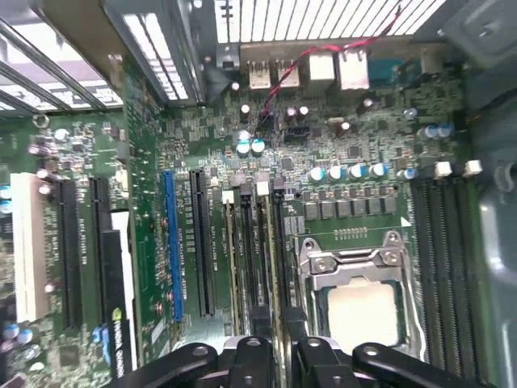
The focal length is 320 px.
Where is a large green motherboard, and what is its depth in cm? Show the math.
Position in the image: (234, 194)
Endpoints: (43, 226), (476, 218)
Apparent size = sqrt((476 - 43)^2 + (226 - 218)^2) = 433 px
True size ≈ 28.1 cm
Depth = focal length * true size / apparent size = 320 * 28.1 / 433 = 20.8 cm
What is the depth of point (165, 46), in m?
0.135
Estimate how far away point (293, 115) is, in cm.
20.0
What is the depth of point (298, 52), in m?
0.185
